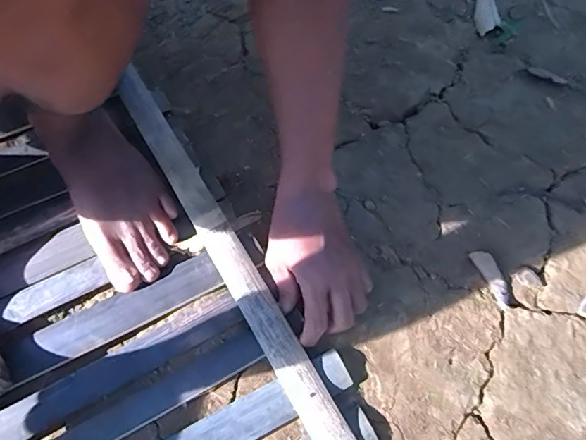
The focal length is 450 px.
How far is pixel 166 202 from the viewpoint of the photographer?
18.48 inches

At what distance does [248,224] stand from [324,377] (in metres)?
0.172

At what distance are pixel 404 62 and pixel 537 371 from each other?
1.269ft

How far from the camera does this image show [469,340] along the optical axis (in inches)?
17.90

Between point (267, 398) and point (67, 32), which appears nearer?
point (67, 32)

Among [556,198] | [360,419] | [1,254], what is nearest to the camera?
[360,419]

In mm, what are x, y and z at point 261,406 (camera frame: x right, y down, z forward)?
(-29, 169, 411)

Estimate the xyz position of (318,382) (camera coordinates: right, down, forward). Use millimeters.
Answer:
(23, 148, 415)

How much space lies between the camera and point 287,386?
41.2 centimetres

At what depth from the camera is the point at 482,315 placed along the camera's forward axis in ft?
1.521

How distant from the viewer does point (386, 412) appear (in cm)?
42.4

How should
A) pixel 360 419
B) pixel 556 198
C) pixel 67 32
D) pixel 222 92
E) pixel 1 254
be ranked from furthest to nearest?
pixel 222 92 → pixel 556 198 → pixel 1 254 → pixel 360 419 → pixel 67 32

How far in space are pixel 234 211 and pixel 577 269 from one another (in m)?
0.364

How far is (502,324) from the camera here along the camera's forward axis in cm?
46.2

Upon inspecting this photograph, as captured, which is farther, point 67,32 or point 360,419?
point 360,419

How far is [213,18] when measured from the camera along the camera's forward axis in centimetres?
61.1

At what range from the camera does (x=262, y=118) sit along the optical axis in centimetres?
54.7

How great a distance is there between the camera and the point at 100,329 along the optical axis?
0.428m

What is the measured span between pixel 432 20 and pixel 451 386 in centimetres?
47.0

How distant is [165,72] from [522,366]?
1.689 feet

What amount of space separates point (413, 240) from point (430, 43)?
0.283m

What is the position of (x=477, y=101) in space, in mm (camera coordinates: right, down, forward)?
(228, -147, 571)
